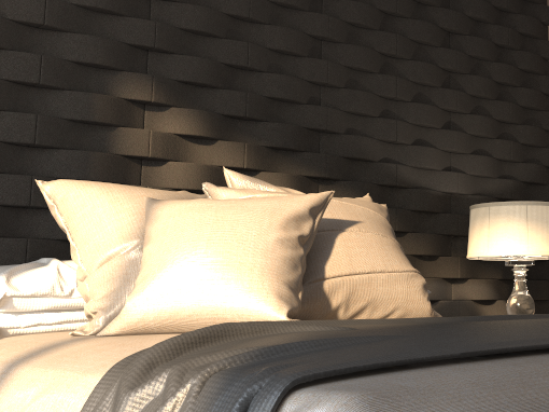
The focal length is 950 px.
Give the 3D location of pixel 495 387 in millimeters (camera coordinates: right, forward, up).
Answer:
(343, 1476, -285)

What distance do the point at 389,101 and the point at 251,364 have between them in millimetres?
2777

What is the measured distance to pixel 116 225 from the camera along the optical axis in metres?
2.73

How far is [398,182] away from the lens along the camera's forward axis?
13.7 feet

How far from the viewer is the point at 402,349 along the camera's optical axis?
5.33ft

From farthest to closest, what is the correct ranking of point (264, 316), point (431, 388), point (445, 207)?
point (445, 207) > point (264, 316) > point (431, 388)

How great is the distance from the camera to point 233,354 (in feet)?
5.65

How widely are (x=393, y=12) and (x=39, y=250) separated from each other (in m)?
1.92

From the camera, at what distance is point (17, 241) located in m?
3.20

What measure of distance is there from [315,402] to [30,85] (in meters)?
2.19

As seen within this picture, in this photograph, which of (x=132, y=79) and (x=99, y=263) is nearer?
(x=99, y=263)

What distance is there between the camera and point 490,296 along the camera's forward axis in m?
4.49

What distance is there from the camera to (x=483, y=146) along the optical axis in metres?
4.60

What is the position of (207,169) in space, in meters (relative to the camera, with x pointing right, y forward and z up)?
(-0.24, 3.62, 0.14)

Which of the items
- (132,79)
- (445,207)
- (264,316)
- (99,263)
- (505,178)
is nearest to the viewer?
(264,316)

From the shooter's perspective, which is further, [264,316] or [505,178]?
[505,178]

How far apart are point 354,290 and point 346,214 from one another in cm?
27

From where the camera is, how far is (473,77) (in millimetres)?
4556

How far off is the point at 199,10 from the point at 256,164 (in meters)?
0.63

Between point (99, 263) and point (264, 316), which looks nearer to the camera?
point (264, 316)

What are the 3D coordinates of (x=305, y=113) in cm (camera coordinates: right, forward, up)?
(12, 393, 38)

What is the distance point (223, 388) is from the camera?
5.09 feet

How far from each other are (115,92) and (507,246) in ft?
5.47
